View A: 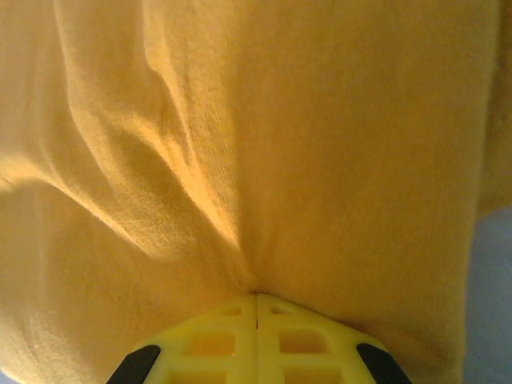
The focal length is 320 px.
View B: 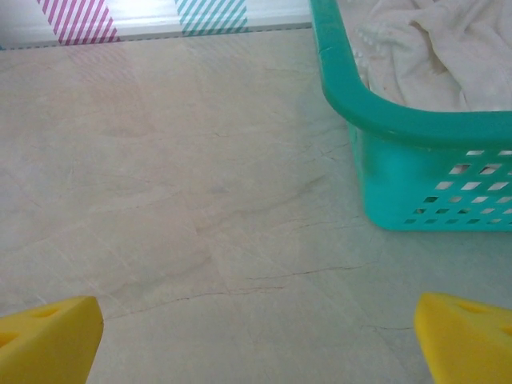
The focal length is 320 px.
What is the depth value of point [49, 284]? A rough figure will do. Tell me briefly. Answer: Maybe 18 centimetres.
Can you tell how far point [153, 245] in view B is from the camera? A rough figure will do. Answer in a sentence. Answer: The depth is 19 centimetres.
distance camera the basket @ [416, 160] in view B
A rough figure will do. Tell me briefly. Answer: Around 12 centimetres.
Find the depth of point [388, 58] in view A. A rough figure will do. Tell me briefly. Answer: Estimated at 7 centimetres.
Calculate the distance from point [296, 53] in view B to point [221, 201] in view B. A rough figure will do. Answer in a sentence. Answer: I'd say 21 centimetres.
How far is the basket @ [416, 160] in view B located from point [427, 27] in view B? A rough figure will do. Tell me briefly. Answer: Straight line: 17 centimetres.
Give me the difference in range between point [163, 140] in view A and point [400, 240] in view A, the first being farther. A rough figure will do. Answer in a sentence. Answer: Point [163, 140] in view A is farther by 2 centimetres.
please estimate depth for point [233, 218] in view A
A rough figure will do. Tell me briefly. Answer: About 9 centimetres.
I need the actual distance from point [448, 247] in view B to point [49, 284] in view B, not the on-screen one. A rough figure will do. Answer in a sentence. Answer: My estimate is 23 centimetres.
